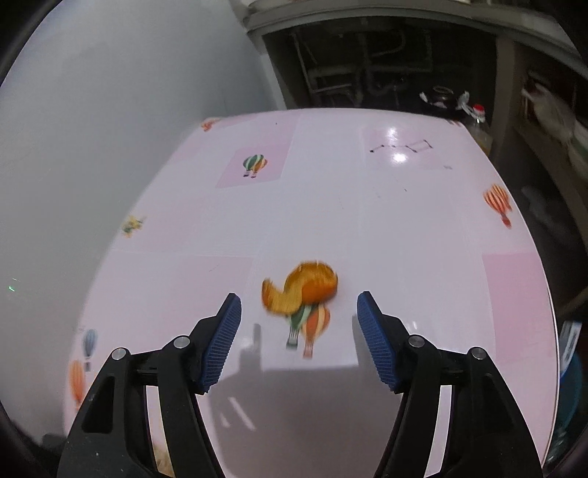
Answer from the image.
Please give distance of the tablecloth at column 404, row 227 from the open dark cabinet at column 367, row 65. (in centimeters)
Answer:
117.5 cm
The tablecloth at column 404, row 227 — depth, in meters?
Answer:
0.173 m
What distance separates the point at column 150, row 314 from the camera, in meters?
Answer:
0.185 m
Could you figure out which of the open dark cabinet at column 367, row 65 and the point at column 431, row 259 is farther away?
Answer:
the open dark cabinet at column 367, row 65
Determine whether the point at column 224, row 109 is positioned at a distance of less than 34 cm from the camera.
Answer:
no
